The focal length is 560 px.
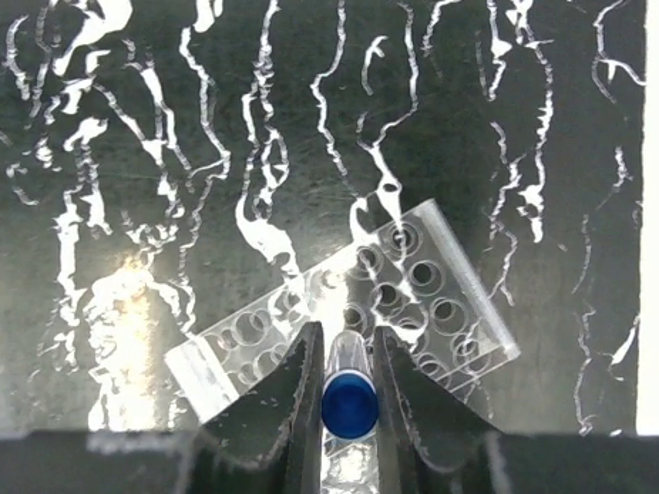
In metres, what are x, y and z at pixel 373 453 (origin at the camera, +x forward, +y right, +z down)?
(0.269, 0.022, 0.101)

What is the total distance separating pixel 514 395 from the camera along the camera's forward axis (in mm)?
261

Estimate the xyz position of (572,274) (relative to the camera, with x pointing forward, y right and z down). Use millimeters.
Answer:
(257, 115, 13)

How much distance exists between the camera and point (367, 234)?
26.7cm

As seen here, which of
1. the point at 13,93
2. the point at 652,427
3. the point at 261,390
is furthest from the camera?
the point at 13,93

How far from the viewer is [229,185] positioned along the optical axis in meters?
0.274

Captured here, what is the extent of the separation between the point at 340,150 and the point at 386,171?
0.079 feet

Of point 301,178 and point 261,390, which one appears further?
point 301,178

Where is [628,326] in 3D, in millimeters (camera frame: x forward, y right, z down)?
(254, 141, 38)

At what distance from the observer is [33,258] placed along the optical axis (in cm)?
28.6

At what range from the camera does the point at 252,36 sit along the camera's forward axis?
10.68 inches

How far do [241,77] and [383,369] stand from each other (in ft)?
0.657

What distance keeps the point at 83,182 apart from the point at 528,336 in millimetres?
230

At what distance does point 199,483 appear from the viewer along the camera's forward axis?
0.039 metres

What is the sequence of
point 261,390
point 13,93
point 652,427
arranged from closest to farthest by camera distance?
point 261,390, point 652,427, point 13,93

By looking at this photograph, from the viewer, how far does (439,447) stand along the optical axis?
0.228ft

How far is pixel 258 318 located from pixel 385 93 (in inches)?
4.87

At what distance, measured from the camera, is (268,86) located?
0.271m

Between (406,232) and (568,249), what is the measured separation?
0.077 m

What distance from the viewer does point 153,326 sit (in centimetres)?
28.0

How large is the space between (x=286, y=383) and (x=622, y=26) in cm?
24.4

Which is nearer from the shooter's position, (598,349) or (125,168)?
(598,349)

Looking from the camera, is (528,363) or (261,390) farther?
(528,363)
